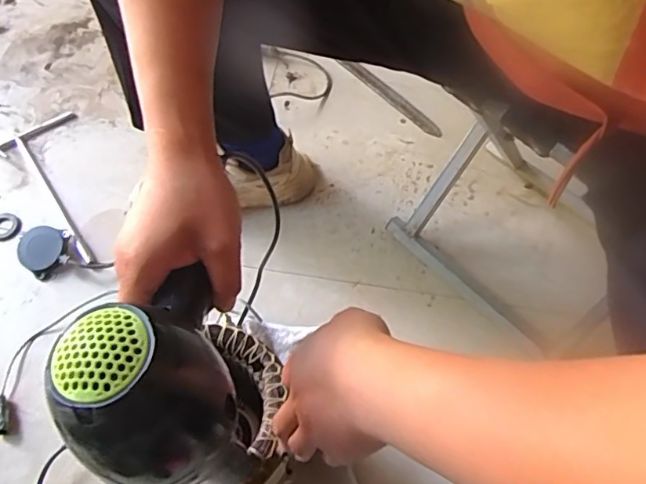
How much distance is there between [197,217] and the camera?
316 mm

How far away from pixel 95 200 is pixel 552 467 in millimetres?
730

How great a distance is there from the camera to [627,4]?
168mm

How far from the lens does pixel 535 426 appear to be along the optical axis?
198 millimetres

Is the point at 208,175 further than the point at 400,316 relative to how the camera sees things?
No

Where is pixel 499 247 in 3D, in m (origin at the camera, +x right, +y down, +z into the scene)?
(0.250, 0.005, 0.772)

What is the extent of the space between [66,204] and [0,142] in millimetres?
179

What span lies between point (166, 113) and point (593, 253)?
67.0 centimetres

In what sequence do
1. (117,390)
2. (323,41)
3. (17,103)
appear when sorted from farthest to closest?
1. (17,103)
2. (323,41)
3. (117,390)

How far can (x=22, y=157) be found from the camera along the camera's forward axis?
81.0 centimetres

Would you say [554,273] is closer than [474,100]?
No

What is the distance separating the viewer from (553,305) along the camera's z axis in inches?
28.86

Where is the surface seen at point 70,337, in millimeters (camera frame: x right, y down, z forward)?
(-115, 43, 242)

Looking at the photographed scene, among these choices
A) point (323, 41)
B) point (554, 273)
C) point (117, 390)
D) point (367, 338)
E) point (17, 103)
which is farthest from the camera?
point (17, 103)

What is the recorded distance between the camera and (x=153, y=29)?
31.0cm

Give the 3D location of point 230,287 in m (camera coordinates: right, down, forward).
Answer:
(-0.060, 0.029, 0.343)

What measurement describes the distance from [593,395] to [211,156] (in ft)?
0.778

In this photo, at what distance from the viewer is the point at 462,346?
68.5 cm

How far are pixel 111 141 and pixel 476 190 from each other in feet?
1.902

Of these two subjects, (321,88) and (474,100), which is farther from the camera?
(321,88)

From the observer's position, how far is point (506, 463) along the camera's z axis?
20.5 cm

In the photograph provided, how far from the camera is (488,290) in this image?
729 mm

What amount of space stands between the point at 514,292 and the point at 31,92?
0.837m
